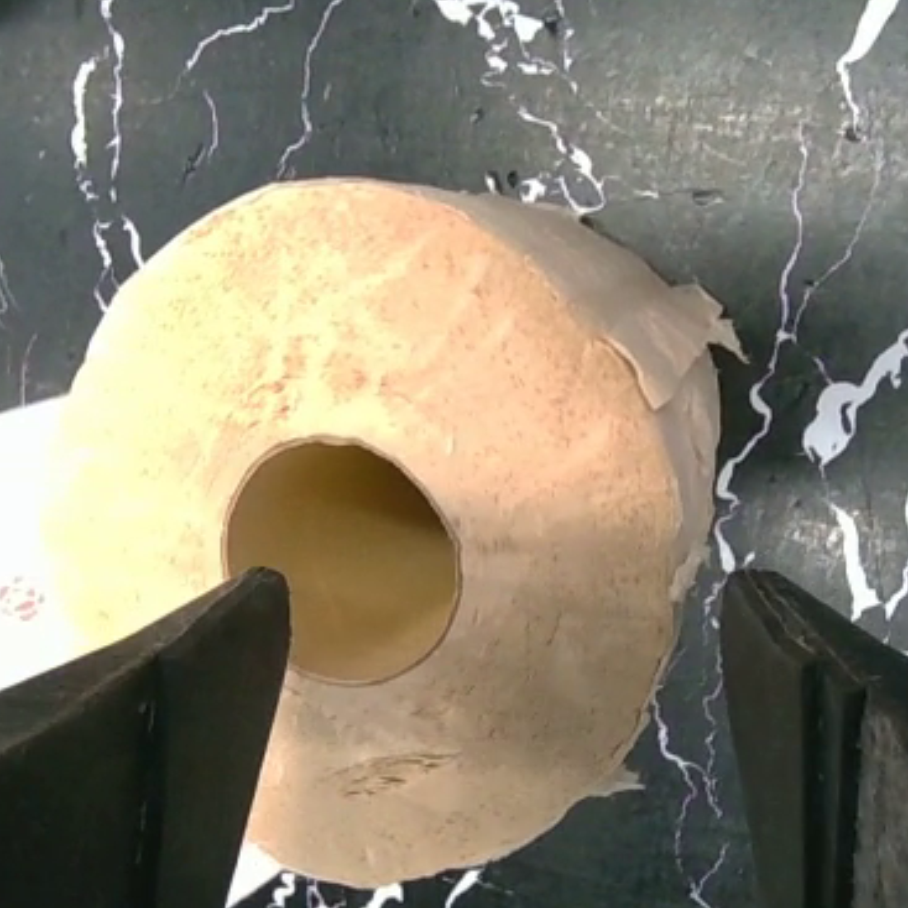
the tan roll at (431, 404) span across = 4.1 in
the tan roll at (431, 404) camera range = 5.6 in
